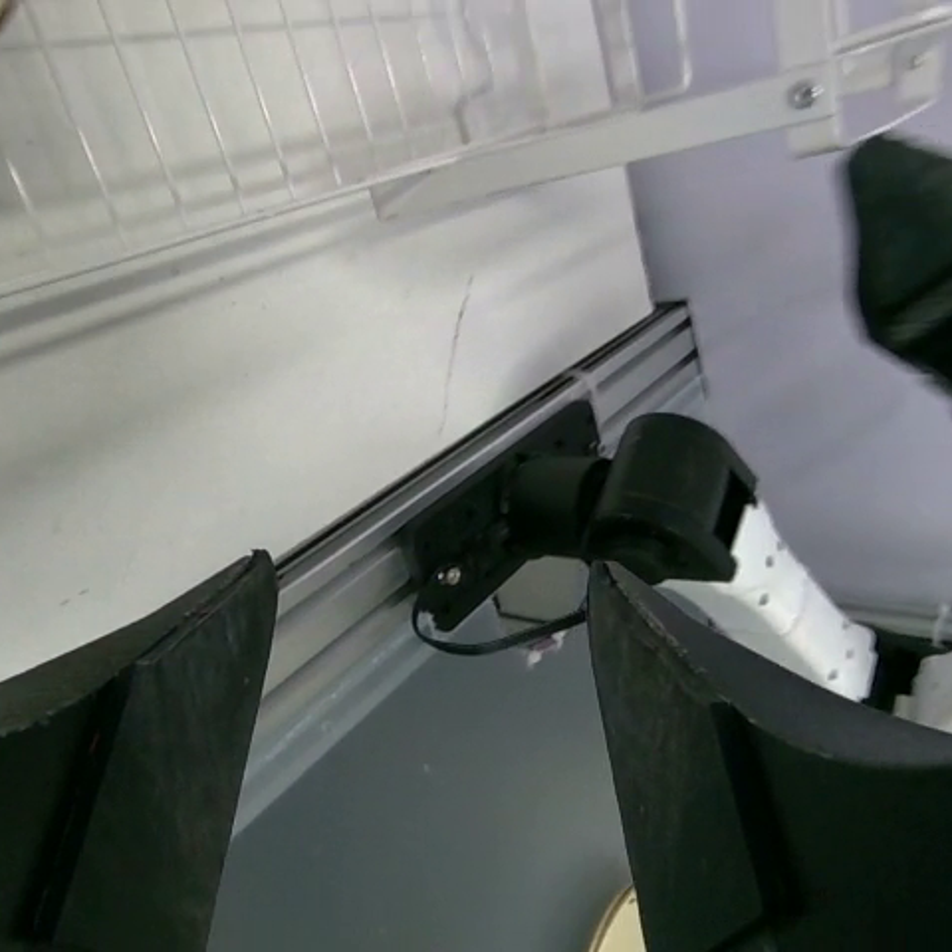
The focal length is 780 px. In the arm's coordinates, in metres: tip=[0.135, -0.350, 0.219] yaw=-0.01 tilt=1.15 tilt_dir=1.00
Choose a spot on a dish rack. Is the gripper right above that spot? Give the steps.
Dish rack: pixel (116, 133)
Where the gripper would land: (10, 525)
Gap right in the image ~ 0.034 m
Gap up in the image ~ 0.155 m
Image right, in the arm's axes = (cos(yaw), sin(yaw)) = (cos(-0.01), sin(-0.01)) = (1.000, -0.010)
Image up, in the arm's axes = (-sin(yaw), cos(yaw)) = (0.010, 1.000)
Move = gap right * image right + gap up * image up = 0.034 * (1.000, -0.010) + 0.155 * (0.010, 1.000) = (0.036, 0.155) m
Goal = tip + move = (0.135, -0.350) + (0.036, 0.155) = (0.171, -0.195) m
Length of the move = sqrt(0.036**2 + 0.155**2) = 0.159 m
Lined up (within 0.02 m)? 0.159 >= 0.02, so no
